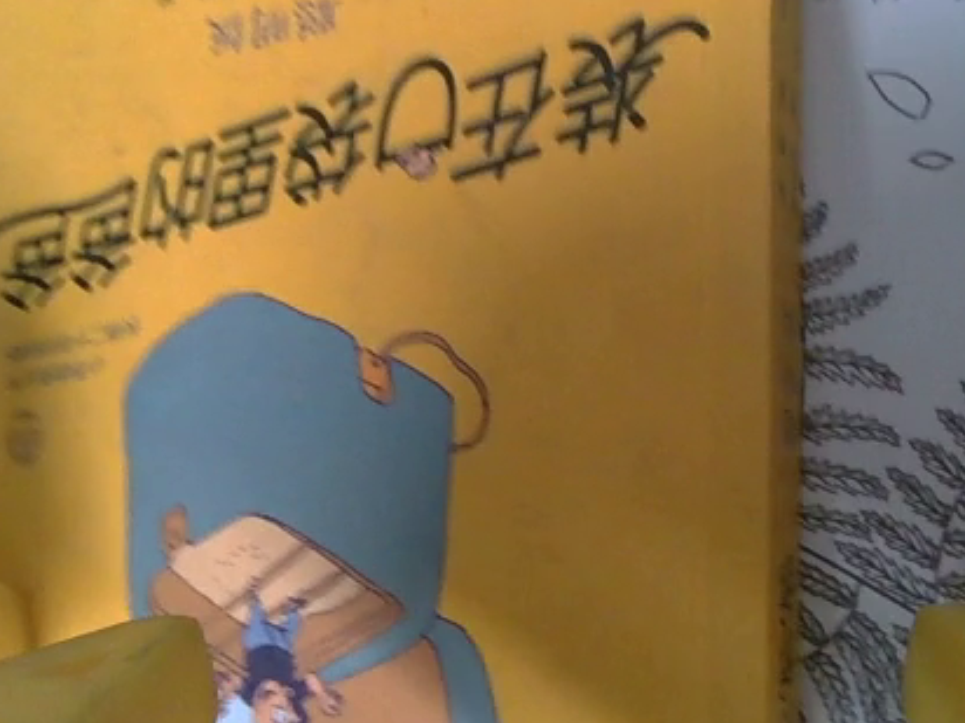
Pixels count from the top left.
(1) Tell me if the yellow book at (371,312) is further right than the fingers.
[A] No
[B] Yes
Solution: A
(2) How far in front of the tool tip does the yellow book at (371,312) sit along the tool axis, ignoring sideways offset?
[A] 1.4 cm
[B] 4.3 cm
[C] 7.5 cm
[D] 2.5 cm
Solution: B
